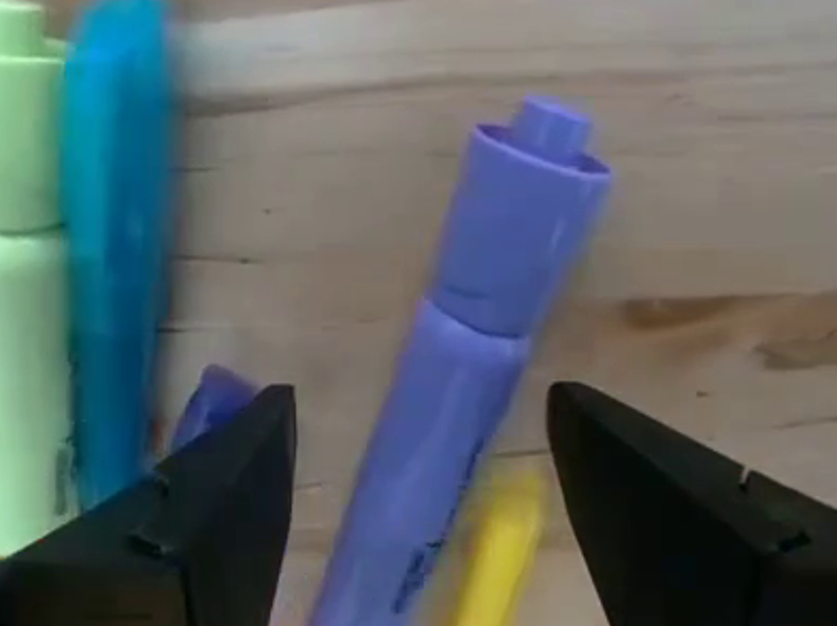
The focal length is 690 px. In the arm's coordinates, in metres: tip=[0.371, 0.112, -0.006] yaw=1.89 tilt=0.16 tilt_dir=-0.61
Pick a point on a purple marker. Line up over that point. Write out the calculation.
Purple marker: at (533, 188)
Going straight down, the gripper lands at: (432, 412)
Offset right in the picture ≈ 0.011 m
Offset up in the picture ≈ 0.039 m
Picture right, in the arm's axes = (cos(yaw), sin(yaw)) = (cos(1.89), sin(1.89)) = (-0.314, 0.949)
Picture up, in the arm's axes = (-sin(yaw), cos(yaw)) = (-0.949, -0.314)
Move = offset right · picture right + offset up · picture up = 0.011 · (-0.314, 0.949) + 0.039 · (-0.949, -0.314) = (-0.040, -0.002) m
Goal = tip + move = (0.371, 0.112) + (-0.040, -0.002) = (0.331, 0.110) m
Length of the move = √((-0.040)² + (-0.002)²) = 0.040 m
Lined up before moving (within 0.02 m)? 0.040 ≥ 0.02, so no
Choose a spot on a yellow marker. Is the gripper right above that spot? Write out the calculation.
Yellow marker: at (514, 507)
Going straight down, the gripper lands at: (432, 412)
Offset right in the picture ≈ 0.015 m
Offset up in the picture ≈ -0.020 m
Picture right, in the arm's axes = (cos(yaw), sin(yaw)) = (cos(1.89), sin(1.89)) = (-0.314, 0.949)
Picture up, in the arm's axes = (-sin(yaw), cos(yaw)) = (-0.949, -0.314)
Move = offset right · picture right + offset up · picture up = 0.015 · (-0.314, 0.949) + (-0.020) · (-0.949, -0.314) = (0.014, 0.021) m
Goal = tip + move = (0.371, 0.112) + (0.014, 0.021) = (0.385, 0.133) m
Length of the move = √(0.014² + 0.021²) = 0.025 m
Lined up (within 0.02 m)? 0.025 ≥ 0.02, so no
